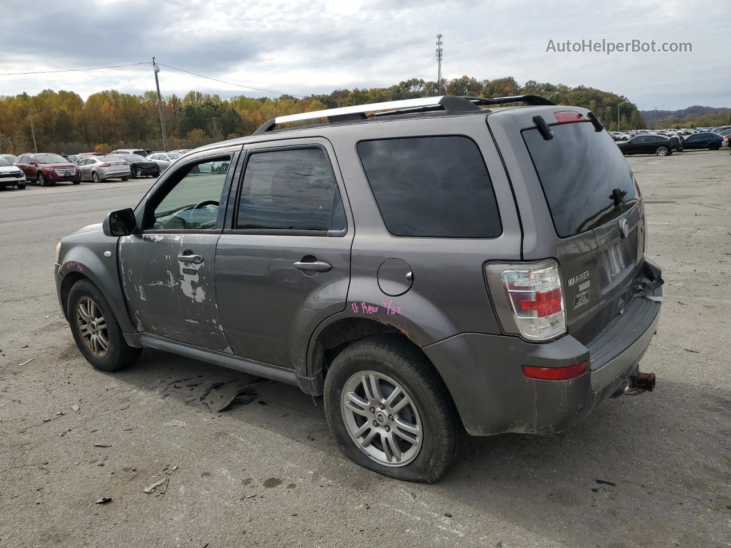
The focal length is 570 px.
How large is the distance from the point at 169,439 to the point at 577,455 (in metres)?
2.43

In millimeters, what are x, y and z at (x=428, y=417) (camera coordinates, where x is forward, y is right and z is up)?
(2779, 306, -704)

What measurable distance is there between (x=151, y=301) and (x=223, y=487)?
5.27 feet

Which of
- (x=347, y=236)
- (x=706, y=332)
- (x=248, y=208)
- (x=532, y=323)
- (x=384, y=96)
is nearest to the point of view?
(x=532, y=323)

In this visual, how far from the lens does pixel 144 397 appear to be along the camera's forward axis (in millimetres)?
4176

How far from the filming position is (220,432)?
3.60 meters

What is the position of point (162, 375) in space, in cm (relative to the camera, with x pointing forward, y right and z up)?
(456, -163, -82)

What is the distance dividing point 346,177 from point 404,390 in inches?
45.6

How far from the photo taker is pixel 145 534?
271 centimetres

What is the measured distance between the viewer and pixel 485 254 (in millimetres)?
2523

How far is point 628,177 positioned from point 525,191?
1419 millimetres

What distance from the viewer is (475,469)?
3.07 metres

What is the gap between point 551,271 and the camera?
247 centimetres

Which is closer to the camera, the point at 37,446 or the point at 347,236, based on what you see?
the point at 347,236

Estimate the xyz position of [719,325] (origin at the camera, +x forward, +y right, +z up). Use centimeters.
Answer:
(499, 311, -45)

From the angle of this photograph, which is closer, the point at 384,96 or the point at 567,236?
the point at 567,236

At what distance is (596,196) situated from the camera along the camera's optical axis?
2947 millimetres

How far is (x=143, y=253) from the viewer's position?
4047mm

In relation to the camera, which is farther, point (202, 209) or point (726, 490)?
point (202, 209)

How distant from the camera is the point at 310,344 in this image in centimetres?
318

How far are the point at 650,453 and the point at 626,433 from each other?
0.23 meters

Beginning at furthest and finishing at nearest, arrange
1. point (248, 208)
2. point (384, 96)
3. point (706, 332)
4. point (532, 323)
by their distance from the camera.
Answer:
point (384, 96) → point (706, 332) → point (248, 208) → point (532, 323)

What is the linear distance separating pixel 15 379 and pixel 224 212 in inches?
98.8
